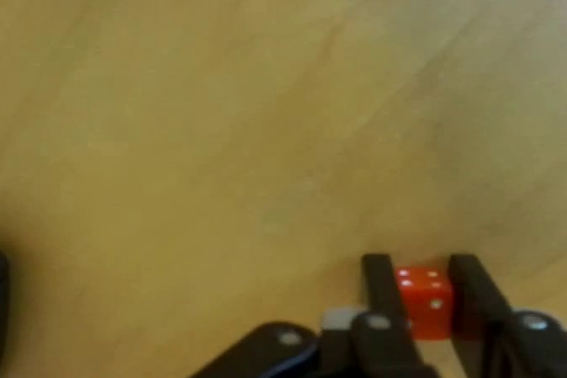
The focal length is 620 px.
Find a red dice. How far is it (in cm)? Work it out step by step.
Pixel: (424, 283)
Opposite edges: (424, 268), (424, 339)
Size in pixels = 339 - 268 = 71 px
Physical size: about 1.9 cm
Distance from the camera = focal length * physical size / size in pixels = 620 * 1.9 / 71 = 16.6 cm
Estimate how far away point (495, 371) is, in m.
0.13
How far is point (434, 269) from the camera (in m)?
0.17
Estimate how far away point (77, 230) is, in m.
0.17
